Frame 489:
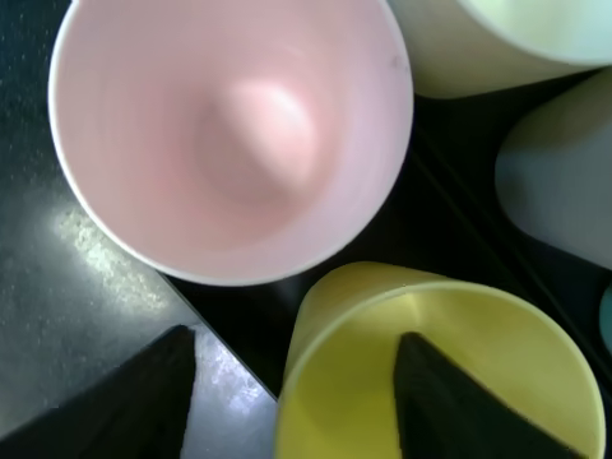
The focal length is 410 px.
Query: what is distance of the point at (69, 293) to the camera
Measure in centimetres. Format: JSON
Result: {"estimate_cm": 16.7}
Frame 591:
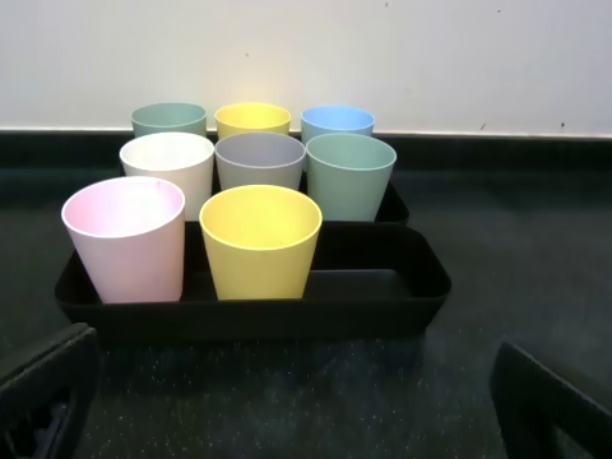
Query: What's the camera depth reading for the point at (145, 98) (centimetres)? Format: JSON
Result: {"estimate_cm": 44.6}
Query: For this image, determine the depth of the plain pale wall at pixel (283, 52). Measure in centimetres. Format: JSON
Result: {"estimate_cm": 44.2}
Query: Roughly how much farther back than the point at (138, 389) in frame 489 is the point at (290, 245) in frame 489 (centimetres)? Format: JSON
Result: {"estimate_cm": 2.2}
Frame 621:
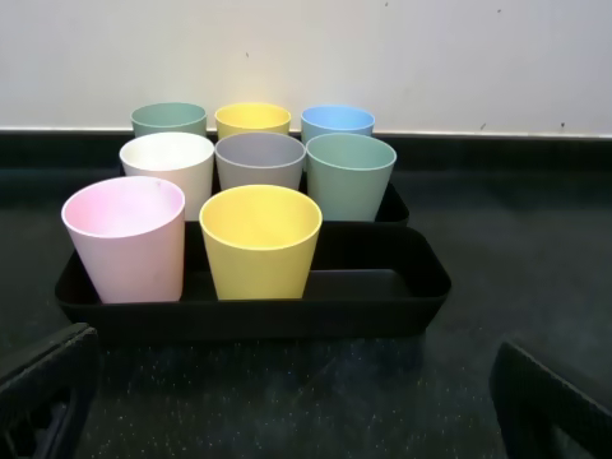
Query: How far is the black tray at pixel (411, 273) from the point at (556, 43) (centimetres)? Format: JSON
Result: {"estimate_cm": 33.9}
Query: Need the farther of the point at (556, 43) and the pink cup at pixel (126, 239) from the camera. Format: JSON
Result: {"estimate": "point at (556, 43)"}
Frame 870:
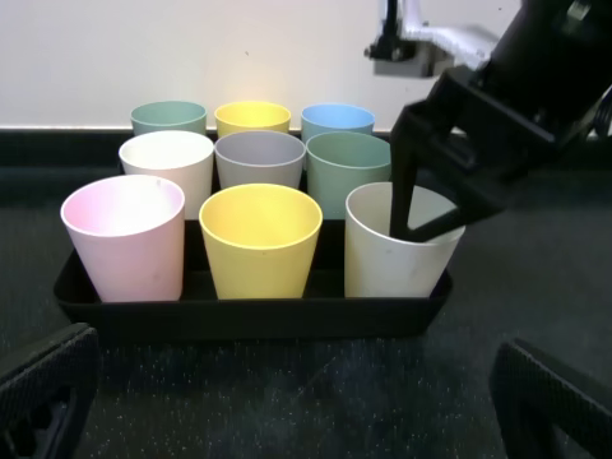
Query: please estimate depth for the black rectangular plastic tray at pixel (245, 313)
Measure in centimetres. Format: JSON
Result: {"estimate_cm": 26.3}
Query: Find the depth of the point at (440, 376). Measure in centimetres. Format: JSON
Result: {"estimate_cm": 27.3}
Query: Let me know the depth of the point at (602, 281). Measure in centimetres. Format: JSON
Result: {"estimate_cm": 37.3}
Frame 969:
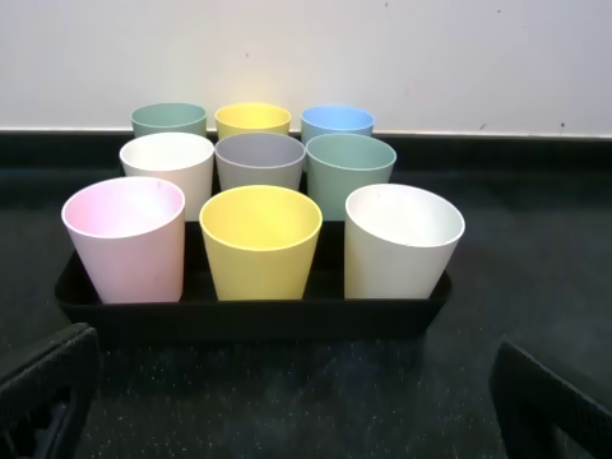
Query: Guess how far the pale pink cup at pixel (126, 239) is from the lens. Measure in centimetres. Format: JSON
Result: {"estimate_cm": 23.0}
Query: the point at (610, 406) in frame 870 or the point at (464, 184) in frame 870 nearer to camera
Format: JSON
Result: {"estimate": "point at (610, 406) in frame 870"}
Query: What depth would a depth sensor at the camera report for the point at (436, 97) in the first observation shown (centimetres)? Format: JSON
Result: {"estimate_cm": 15.5}
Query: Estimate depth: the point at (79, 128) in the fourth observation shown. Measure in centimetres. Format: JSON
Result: {"estimate_cm": 45.0}
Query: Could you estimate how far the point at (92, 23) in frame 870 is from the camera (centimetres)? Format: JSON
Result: {"estimate_cm": 40.0}
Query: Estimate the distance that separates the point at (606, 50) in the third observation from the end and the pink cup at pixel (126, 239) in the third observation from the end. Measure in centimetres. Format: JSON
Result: {"estimate_cm": 55.2}
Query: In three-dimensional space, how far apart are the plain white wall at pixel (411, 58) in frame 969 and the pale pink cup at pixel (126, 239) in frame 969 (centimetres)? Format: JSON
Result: {"estimate_cm": 37.4}
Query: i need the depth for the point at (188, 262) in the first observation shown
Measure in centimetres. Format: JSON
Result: {"estimate_cm": 8.5}
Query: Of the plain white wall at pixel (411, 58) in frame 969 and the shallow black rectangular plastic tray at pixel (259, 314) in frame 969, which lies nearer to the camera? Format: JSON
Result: {"estimate": "shallow black rectangular plastic tray"}
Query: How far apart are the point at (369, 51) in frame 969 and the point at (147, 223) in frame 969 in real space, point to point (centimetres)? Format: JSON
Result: {"estimate_cm": 30.9}
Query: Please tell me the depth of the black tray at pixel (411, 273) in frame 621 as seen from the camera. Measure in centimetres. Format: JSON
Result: {"estimate_cm": 34.0}
